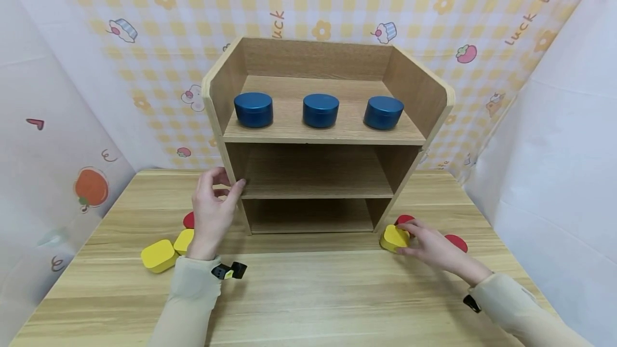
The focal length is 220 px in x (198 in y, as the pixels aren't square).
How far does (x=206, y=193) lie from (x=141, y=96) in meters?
0.362

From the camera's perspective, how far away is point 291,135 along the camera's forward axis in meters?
0.325

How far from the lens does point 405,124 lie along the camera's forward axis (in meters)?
0.372

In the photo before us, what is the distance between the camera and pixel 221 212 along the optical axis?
14.11 inches

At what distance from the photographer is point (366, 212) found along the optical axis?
594 millimetres

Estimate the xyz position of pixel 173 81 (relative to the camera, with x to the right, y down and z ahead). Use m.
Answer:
(-0.303, -0.224, 0.492)

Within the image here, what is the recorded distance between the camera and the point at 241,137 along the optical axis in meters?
0.318

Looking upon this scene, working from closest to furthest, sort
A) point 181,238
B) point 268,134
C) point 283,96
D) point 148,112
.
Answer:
1. point 268,134
2. point 283,96
3. point 181,238
4. point 148,112

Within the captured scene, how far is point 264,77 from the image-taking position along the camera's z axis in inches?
18.93

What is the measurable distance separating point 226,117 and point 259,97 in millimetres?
59

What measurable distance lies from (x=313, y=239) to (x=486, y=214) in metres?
0.482

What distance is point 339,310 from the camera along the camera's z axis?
43.5cm

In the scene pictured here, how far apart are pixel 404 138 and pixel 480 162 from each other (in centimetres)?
42.6

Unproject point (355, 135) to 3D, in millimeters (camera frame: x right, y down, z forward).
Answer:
(65, -63, 337)

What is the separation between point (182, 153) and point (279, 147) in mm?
321

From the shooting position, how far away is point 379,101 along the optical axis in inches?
13.56

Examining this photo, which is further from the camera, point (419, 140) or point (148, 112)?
point (148, 112)

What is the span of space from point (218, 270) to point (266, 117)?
0.277 meters

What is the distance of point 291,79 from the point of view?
483 millimetres

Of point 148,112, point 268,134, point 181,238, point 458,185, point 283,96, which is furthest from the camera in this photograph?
point 458,185

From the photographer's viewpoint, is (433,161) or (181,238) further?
(433,161)

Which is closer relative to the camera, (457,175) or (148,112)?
(148,112)

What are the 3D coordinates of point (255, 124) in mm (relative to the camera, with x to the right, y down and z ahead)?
(-83, -80, 329)
